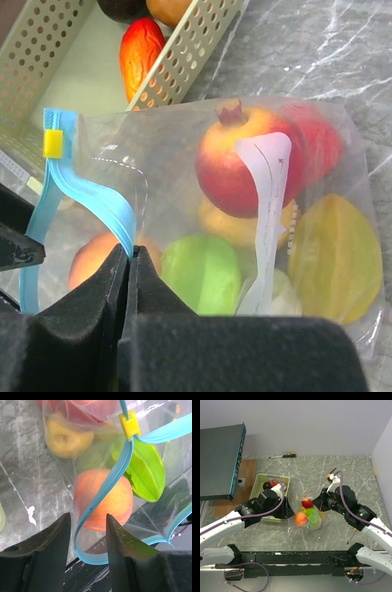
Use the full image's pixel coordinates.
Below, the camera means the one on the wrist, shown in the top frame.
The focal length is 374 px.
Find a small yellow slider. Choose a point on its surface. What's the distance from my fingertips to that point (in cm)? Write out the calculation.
Where the fingertips would meet: at (130, 251), depth ≈ 14.9 cm
Small yellow slider: at (51, 143), depth ≈ 18.6 cm
Ahead = object depth - fingertip depth = 18.6 - 14.9 = 3.7 cm
Right of the fingertips ≈ -4.1 cm
Down from the fingertips ≈ -4.9 cm
Straight-line distance = √(ahead² + right² + down²) = √(3.7² + (-4.1)² + (-4.9)²) = 7.4 cm
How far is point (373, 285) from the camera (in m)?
0.284
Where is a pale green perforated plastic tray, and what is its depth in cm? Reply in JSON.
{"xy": [40, 60], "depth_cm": 46.7}
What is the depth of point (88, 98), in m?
0.464
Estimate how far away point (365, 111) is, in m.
0.322
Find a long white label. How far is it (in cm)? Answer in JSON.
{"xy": [264, 206], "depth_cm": 21.4}
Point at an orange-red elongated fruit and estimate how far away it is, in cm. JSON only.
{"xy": [139, 46], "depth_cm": 38.1}
